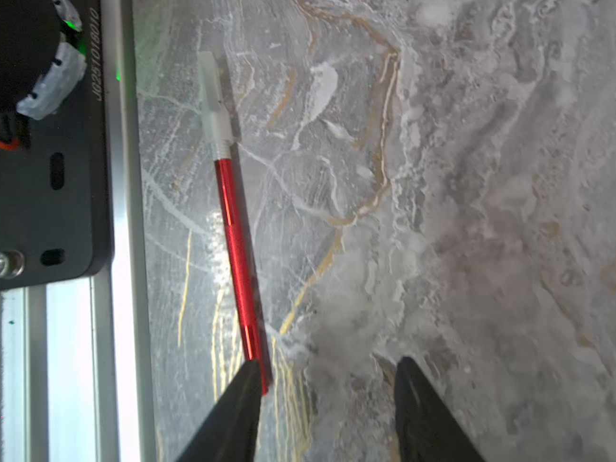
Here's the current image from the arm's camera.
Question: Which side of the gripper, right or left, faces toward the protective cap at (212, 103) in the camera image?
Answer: Left

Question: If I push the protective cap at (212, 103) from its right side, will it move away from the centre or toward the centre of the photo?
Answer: Away from the centre

